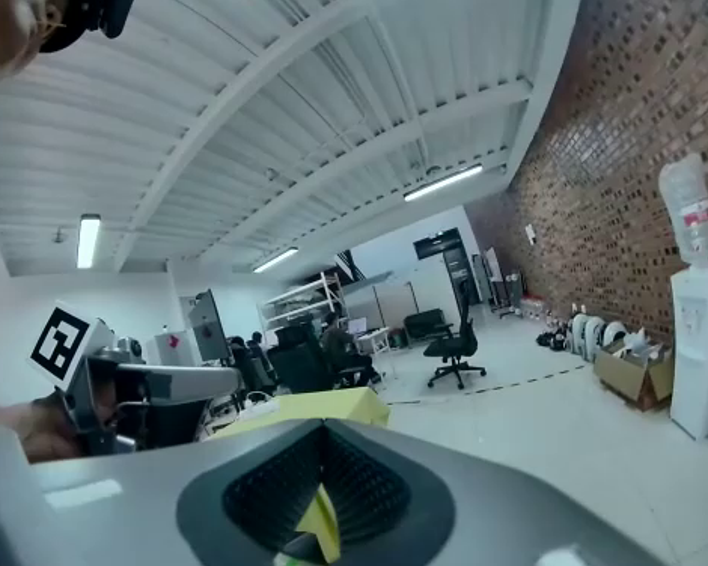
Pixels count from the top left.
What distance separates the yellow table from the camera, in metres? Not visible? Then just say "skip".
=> About 0.98 m from the camera.
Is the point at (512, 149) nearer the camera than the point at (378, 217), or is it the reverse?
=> Looks like the point at (512, 149).
